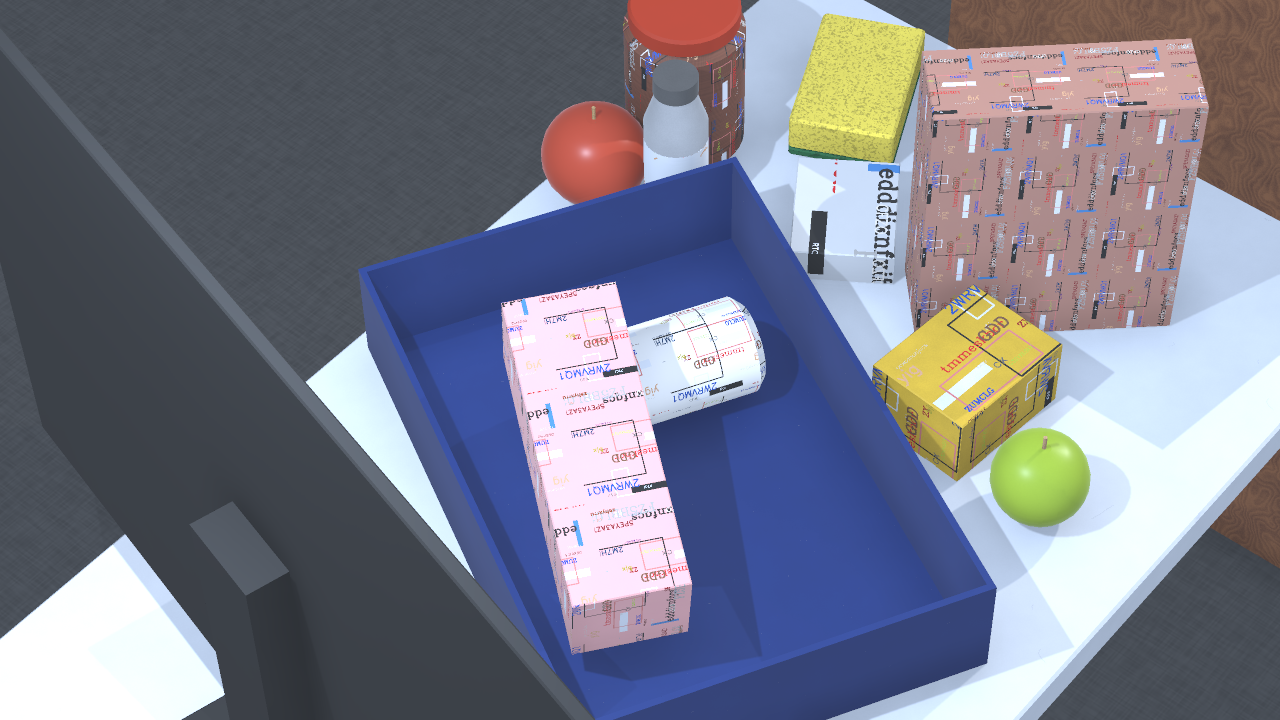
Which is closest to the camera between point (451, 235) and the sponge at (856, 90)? the sponge at (856, 90)
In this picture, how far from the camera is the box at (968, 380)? about 184 cm
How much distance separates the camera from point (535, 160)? about 296 cm
